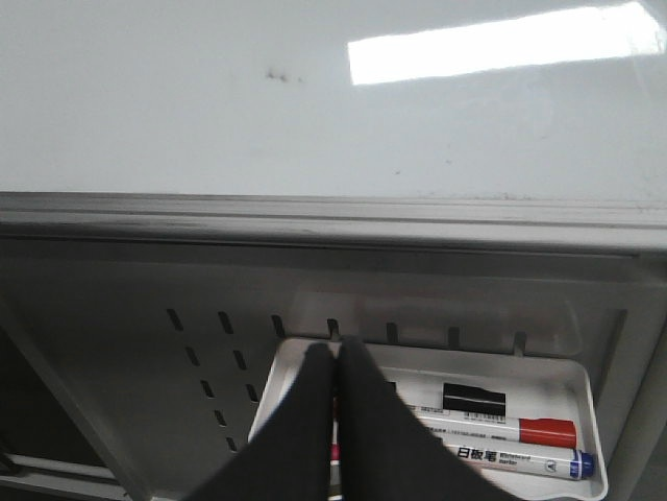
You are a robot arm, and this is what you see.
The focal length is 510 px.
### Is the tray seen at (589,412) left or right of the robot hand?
right

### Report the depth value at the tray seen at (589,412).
11.9 inches

